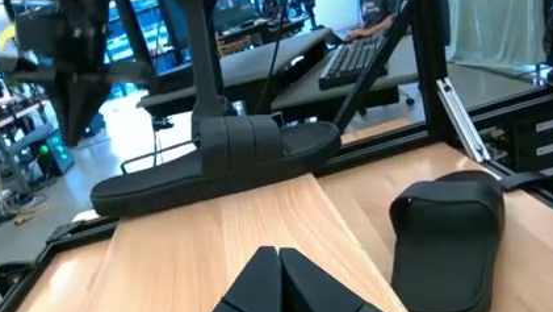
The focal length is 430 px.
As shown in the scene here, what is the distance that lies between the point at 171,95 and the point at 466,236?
991 mm

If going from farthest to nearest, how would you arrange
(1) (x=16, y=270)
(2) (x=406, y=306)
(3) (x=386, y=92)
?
1. (3) (x=386, y=92)
2. (1) (x=16, y=270)
3. (2) (x=406, y=306)

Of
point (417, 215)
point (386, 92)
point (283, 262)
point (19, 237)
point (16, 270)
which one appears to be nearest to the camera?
point (283, 262)

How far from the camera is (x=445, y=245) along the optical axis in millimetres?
452

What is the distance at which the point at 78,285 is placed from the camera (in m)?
0.626

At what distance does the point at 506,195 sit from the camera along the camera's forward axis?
0.564 m

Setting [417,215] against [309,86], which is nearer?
[417,215]

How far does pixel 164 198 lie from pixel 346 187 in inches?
14.42

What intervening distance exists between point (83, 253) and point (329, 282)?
75.5 centimetres

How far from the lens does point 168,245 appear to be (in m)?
0.361

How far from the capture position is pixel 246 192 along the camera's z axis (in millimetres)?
421

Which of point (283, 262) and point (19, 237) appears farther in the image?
point (19, 237)

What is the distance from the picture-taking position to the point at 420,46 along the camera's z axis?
722 mm

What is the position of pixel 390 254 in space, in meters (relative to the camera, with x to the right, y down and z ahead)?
(0.133, 0.117, 0.507)

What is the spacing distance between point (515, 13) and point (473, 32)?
0.456 m

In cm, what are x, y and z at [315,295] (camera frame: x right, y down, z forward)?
(0.7, 2.5, 7.7)

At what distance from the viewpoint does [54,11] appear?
43.4 cm

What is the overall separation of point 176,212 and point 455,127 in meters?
0.501

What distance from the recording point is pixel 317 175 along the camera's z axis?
0.761 meters

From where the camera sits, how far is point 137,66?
0.460 m

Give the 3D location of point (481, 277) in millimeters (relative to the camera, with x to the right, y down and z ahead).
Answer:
(190, 113, 406)

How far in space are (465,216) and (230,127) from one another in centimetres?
26.2

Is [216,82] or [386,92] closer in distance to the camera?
[216,82]
